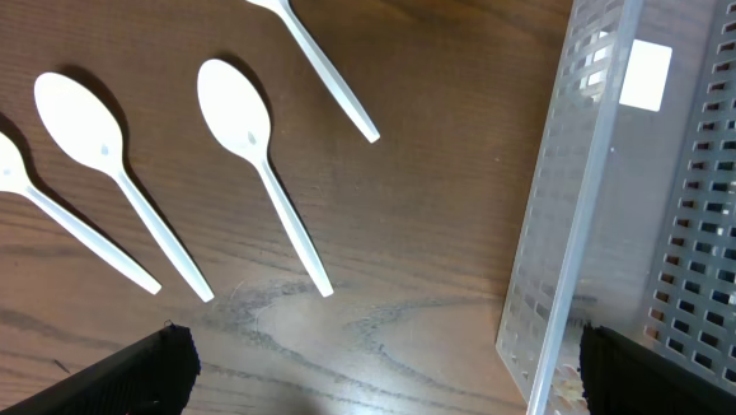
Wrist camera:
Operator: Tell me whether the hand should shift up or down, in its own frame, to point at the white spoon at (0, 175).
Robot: down
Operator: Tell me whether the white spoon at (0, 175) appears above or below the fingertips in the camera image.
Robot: above
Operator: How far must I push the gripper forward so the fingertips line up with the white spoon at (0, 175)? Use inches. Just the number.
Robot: 6.4
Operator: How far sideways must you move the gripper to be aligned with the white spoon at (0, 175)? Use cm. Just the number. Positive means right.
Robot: -23.6
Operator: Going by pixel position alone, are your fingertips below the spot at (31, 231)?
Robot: yes
